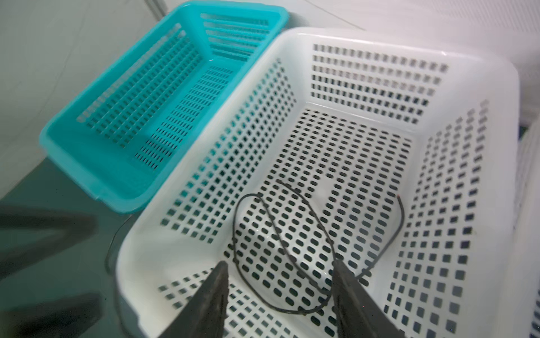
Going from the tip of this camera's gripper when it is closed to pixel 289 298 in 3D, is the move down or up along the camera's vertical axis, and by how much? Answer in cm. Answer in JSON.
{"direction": "down", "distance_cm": 9.4}

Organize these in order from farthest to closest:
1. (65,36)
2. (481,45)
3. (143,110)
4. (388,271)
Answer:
(65,36), (143,110), (481,45), (388,271)

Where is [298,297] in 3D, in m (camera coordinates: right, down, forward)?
(0.021, 0.142, 0.214)

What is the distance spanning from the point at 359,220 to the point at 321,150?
0.11 m

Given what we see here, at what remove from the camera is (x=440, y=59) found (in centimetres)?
21.3

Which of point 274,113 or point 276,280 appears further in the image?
point 274,113

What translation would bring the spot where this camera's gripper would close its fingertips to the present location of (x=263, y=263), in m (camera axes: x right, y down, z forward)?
(-0.018, 0.067, 0.142)

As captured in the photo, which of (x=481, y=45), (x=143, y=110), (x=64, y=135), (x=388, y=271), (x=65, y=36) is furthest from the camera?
(x=65, y=36)

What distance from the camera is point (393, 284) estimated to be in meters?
0.19

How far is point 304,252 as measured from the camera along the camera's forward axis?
233 millimetres

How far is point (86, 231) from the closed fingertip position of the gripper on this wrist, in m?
0.12

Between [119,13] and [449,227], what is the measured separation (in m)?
0.74

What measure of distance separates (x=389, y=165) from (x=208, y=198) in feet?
0.80

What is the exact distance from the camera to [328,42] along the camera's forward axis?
0.867ft

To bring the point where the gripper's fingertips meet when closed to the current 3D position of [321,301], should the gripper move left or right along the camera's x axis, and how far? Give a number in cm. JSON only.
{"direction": "right", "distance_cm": 4.7}

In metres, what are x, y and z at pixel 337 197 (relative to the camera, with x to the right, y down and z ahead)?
(0.078, 0.044, 0.255)

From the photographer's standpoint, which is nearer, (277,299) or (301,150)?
(277,299)

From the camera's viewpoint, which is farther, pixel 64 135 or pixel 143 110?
pixel 143 110

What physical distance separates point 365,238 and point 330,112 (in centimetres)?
19.1

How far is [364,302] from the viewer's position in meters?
0.07

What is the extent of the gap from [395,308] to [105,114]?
487mm

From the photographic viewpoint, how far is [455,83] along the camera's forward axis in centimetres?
21.8

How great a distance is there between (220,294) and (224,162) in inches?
6.66

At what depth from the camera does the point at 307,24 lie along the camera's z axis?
335 mm

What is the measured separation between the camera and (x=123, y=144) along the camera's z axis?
364 mm

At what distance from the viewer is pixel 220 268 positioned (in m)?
0.09

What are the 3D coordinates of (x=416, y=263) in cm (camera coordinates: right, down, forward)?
(12.7, 8.7, 17.5)
